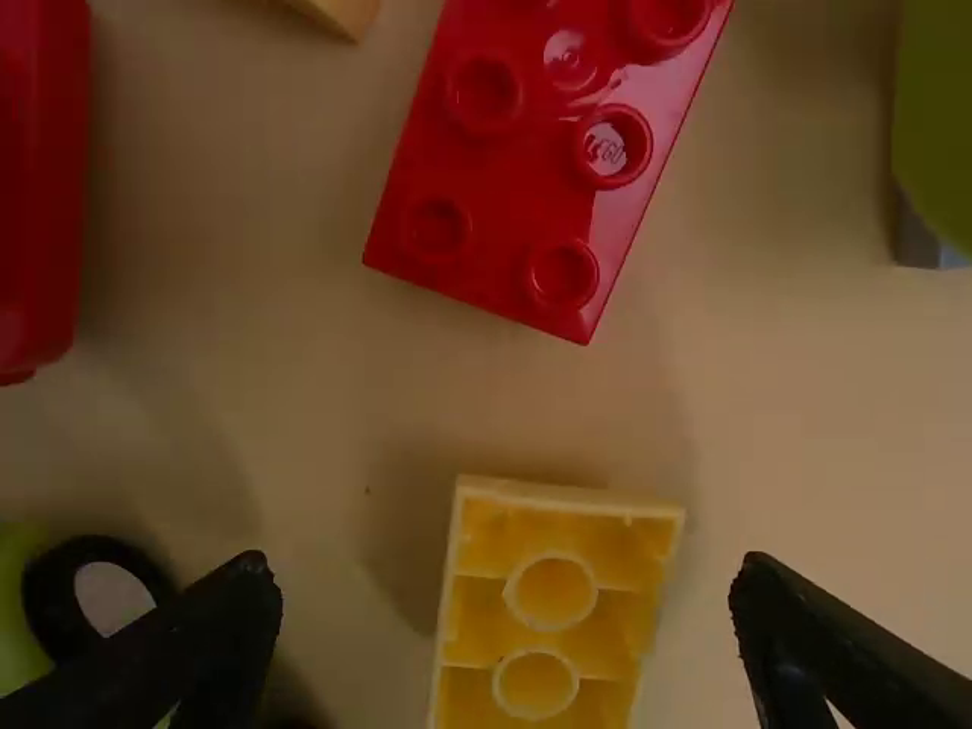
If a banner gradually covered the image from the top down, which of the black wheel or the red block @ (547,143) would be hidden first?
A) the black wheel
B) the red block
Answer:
B) the red block
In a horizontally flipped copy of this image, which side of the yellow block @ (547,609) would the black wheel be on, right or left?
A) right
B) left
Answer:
A) right
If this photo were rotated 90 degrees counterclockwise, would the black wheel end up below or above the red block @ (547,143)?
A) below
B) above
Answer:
A) below
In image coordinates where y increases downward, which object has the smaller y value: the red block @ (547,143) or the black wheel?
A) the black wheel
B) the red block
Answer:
B) the red block
